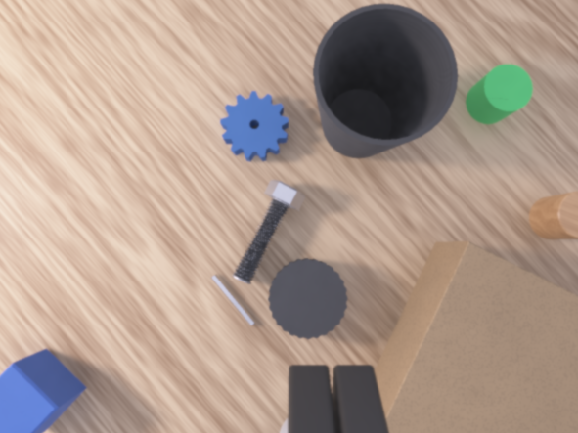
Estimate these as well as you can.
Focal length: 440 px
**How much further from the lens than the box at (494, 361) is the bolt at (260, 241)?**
5.1 centimeters

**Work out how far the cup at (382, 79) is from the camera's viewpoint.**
31.4 centimeters

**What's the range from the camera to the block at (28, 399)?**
28.3 centimeters

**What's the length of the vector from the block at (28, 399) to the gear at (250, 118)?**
23.9 centimeters

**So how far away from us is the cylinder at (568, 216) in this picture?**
29.5 centimeters

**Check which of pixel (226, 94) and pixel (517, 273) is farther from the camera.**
pixel (226, 94)

